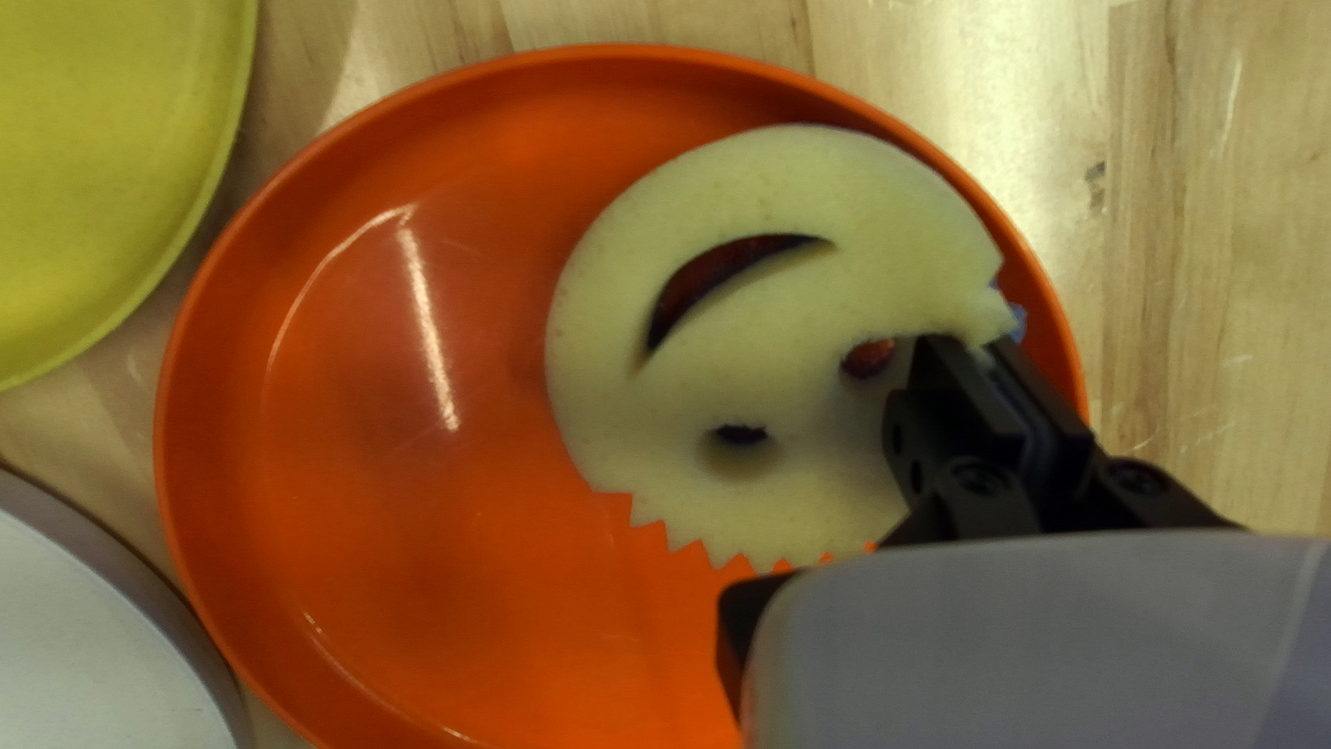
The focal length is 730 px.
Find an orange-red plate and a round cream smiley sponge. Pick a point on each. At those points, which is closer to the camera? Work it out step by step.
Orange-red plate: at (417, 555), depth ≈ 22.9 cm
Round cream smiley sponge: at (777, 375), depth ≈ 15.5 cm
Comparison: 15.5 < 22.9
Closer: round cream smiley sponge
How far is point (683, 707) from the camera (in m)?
0.255
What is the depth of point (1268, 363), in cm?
21.3
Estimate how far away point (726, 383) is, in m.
0.158
